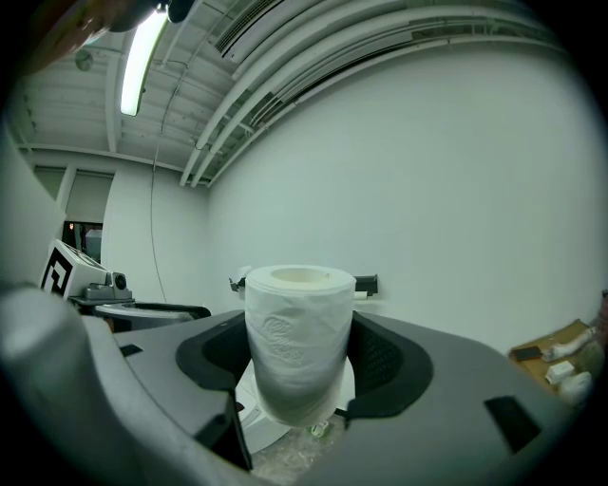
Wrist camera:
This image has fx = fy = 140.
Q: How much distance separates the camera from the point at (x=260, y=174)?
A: 134.4 cm
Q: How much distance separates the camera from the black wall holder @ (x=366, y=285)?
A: 68.1 cm
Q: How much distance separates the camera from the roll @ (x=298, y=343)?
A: 6.7 cm
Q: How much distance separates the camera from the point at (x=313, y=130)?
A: 98.6 cm
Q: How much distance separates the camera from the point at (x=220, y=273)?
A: 175.9 cm
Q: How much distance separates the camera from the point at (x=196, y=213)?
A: 211.0 cm
